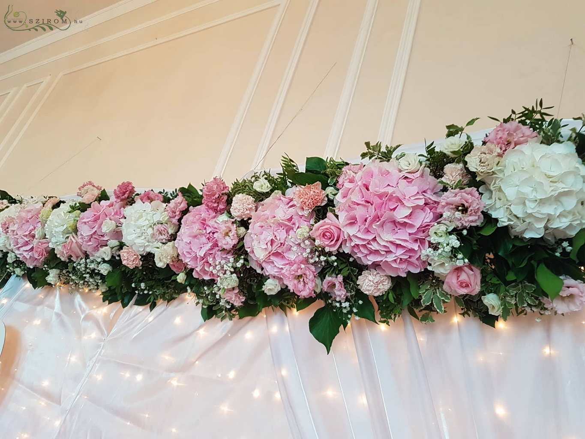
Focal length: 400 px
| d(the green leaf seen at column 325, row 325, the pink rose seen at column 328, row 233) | 17.9cm. |
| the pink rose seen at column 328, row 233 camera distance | 70.5cm. |
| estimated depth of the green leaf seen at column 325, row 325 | 75.0cm. |
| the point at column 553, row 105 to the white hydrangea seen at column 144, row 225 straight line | 94.7cm. |
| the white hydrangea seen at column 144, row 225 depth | 92.7cm. |
